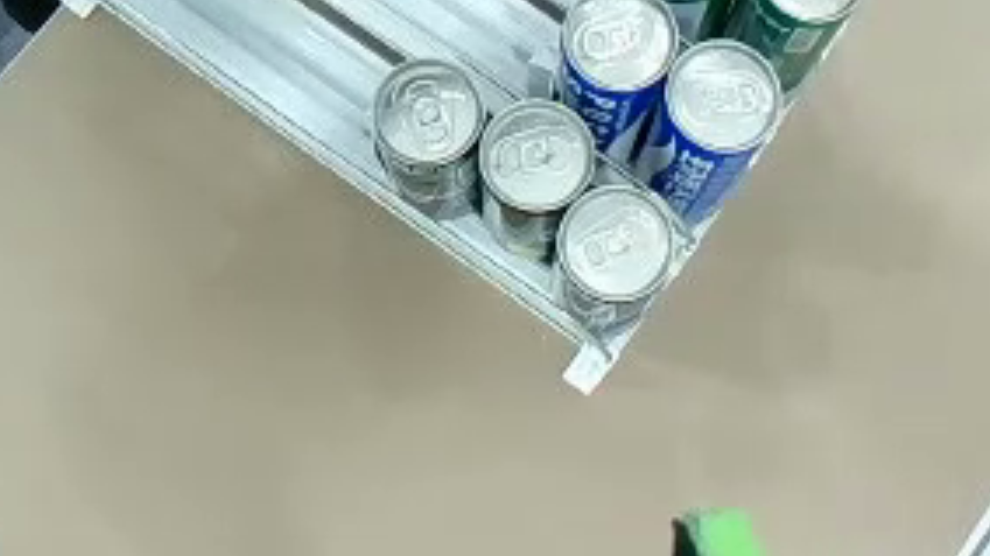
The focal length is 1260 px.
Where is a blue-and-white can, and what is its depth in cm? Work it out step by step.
Pixel: (718, 110)
Opposite edges: (664, 95), (749, 157)
Size in the image = √((749 − 664)² + (157 − 95)²) = 105 px
Real size ≈ 4.6 cm
Depth = focal length × real size ÷ size in the image = 1260 × 4.6 ÷ 105 = 55.2 cm
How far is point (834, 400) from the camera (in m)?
0.626
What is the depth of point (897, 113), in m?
0.662
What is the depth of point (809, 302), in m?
0.642
